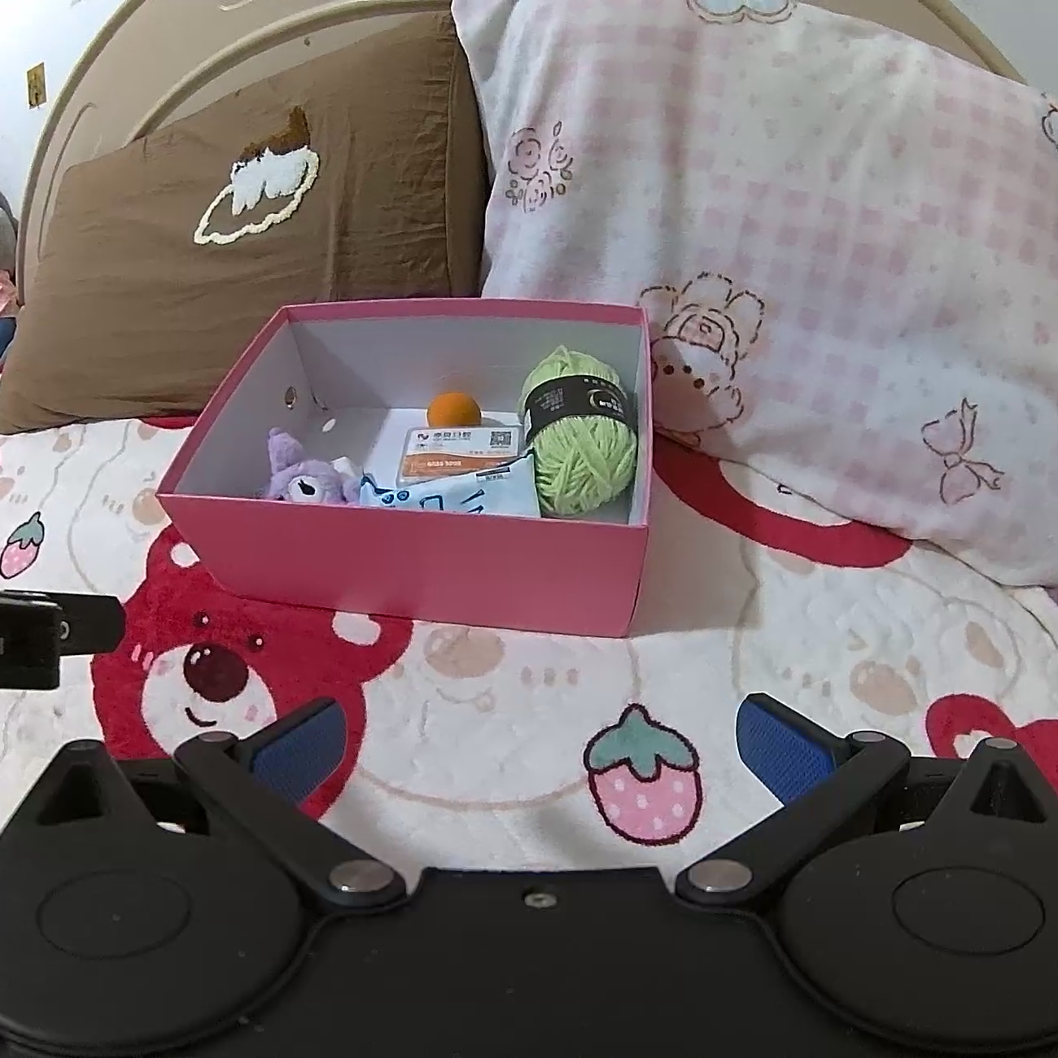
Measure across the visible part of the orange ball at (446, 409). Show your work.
Actual span ≈ 4.0 cm
Opposite edges: (427, 411), (479, 408)
Span in the image = √((479 − 427)² + (411 − 408)²) = 52 px
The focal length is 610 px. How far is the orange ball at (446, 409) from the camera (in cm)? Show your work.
Distance from the camera = focal length × actual span / span in the image = 610 × 4.0 / 52 = 46.9 cm
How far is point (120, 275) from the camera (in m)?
0.462
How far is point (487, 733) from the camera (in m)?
0.329
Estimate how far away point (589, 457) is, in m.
0.373
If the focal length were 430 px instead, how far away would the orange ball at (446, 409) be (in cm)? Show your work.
Distance from the camera = focal length × actual span / span in the image = 430 × 4.0 / 52 = 33.1 cm
